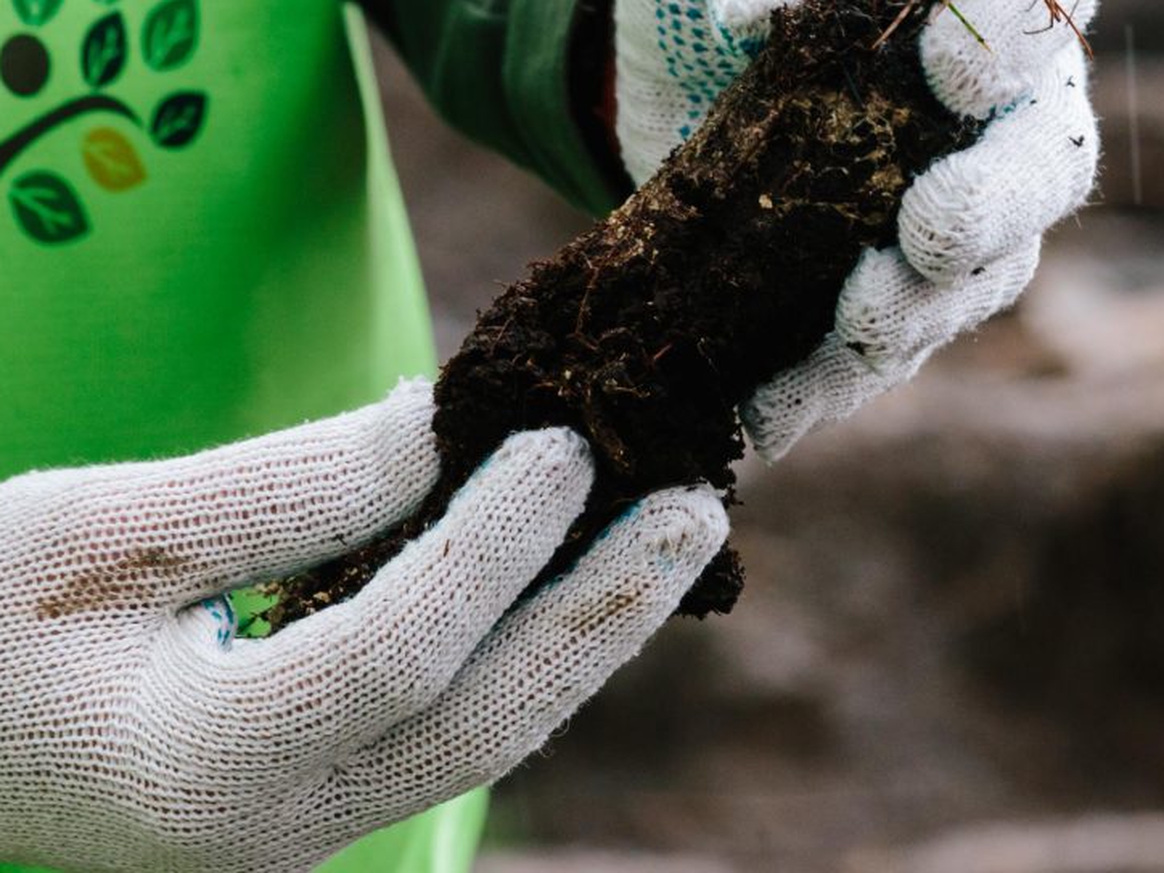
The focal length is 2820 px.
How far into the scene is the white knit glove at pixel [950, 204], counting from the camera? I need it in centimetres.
50.4 centimetres.
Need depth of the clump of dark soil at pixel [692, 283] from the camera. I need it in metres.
0.519 metres.
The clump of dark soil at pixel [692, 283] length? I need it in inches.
6.4 inches.
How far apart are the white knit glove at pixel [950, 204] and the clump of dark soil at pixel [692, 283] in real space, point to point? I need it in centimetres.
5.2 centimetres.
